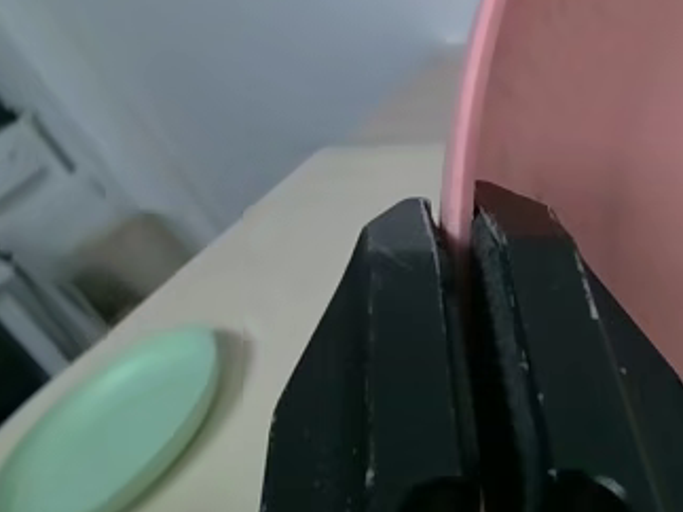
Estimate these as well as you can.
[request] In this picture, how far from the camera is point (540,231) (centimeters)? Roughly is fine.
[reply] 8 cm or so.
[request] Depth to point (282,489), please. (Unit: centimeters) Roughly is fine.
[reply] 6 cm, roughly.
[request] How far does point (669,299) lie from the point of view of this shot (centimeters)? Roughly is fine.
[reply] Roughly 12 cm.
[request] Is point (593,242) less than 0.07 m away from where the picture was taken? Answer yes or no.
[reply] no
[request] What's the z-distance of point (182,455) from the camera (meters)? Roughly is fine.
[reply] Somewhere near 0.57 m.
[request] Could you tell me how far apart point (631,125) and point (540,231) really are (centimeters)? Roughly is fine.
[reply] I get 5 cm.
